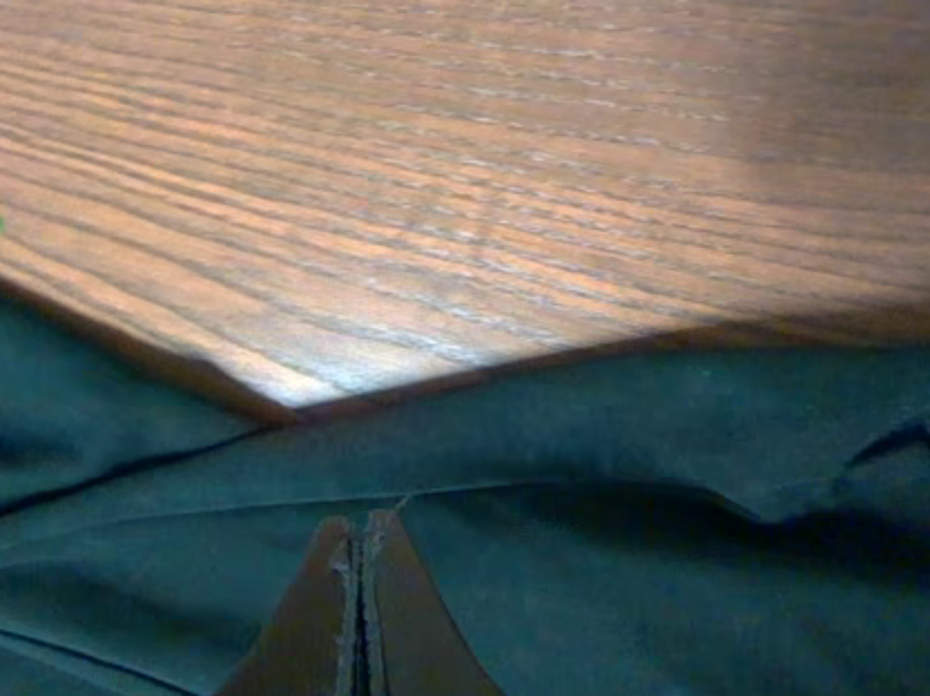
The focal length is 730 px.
Prompt: Which way must you shift to be aligned with the black fabric at x=34, y=520: left or right? Tell me briefly.
Response: Left.

Prompt: How far should I advance the hand so its fingertips are level with the black fabric at x=34, y=520, in centimetres? Tell me briefly.
Response: 14.4cm ahead.

